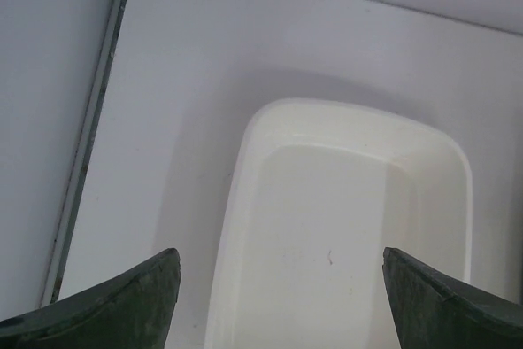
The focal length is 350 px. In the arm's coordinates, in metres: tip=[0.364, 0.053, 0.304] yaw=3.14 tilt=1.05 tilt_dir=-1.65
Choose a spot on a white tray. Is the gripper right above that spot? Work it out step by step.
White tray: at (339, 182)
Going straight down, the gripper lands at: (254, 266)
Gap right in the image ≈ 0.113 m
Gap up in the image ≈ 0.110 m
Image right, in the arm's axes = (cos(yaw), sin(yaw)) = (cos(3.14), sin(3.14)) = (-1.000, 0.002)
Image up, in the arm's axes = (-sin(yaw), cos(yaw)) = (-0.002, -1.000)
Move = gap right * image right + gap up * image up = 0.113 * (-1.000, 0.002) + 0.110 * (-0.002, -1.000) = (-0.113, -0.110) m
Goal = tip + move = (0.364, 0.053) + (-0.113, -0.110) = (0.251, -0.057) m
Distance to move = sqrt((-0.113)^2 + (-0.110)^2) = 0.158 m
Lined up (within 0.02 m)? 0.158 >= 0.02, so no
